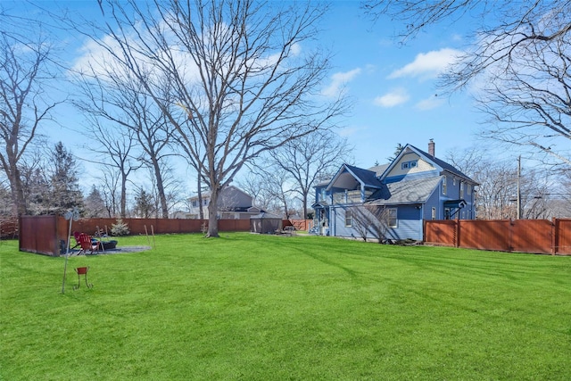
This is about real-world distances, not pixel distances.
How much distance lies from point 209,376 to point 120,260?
29.7 ft

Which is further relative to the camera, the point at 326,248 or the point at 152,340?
the point at 326,248

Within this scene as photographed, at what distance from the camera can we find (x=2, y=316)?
4699mm

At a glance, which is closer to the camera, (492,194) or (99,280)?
(99,280)

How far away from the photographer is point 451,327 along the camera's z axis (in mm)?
4211

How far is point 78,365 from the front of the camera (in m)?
3.22

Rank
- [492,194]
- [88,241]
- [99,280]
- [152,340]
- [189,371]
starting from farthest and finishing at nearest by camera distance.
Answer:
[492,194] → [88,241] → [99,280] → [152,340] → [189,371]

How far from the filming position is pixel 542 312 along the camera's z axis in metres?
4.83

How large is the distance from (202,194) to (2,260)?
46.3 metres

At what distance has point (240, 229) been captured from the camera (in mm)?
36312

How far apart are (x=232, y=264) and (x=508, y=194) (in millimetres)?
41427

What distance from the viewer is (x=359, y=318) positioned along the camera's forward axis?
15.0 feet

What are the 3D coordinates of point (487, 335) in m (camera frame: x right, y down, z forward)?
(2.70, 1.94, 3.90)

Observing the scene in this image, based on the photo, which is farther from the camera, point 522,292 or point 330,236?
point 330,236

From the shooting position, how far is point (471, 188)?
26625 mm

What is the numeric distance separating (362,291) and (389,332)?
211 centimetres

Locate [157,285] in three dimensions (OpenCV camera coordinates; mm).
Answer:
(-2926, 2182, 6676)

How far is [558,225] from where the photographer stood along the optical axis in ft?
45.0

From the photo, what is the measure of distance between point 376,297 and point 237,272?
13.3 ft

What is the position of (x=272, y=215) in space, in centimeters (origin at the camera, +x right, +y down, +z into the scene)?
(-139, 268, 3138)

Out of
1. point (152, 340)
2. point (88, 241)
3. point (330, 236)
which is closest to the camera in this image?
point (152, 340)

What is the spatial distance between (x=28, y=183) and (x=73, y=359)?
91.5ft

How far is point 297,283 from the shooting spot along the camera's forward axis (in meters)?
6.91
